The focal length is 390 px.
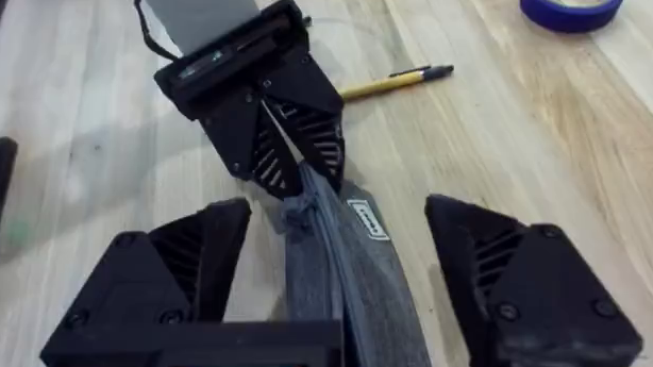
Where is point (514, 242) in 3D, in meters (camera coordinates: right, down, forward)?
(0.068, 0.021, 0.140)

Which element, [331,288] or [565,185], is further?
[565,185]

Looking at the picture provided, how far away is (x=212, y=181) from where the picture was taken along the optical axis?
1.200 ft

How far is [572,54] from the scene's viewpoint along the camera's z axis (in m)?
0.382

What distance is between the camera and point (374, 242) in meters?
0.252

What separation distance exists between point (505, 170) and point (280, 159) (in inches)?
7.81

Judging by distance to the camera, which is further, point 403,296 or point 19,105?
point 19,105

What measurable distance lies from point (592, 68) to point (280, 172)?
0.327 meters

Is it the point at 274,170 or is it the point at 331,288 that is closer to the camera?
the point at 331,288

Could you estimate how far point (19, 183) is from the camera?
39.5 cm

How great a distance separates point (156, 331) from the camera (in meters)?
0.104

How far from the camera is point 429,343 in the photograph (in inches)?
10.85

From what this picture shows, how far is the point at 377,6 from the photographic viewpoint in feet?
1.488

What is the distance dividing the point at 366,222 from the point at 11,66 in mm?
501

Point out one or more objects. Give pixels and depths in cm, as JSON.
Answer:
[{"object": "bag", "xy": [347, 270], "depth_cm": 21.4}, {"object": "yellow pen", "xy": [395, 84], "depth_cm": 38.5}]

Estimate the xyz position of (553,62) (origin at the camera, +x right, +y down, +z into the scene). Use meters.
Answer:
(0.226, -0.121, 0.380)

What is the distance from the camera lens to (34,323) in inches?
12.69

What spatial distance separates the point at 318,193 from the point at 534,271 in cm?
13.7
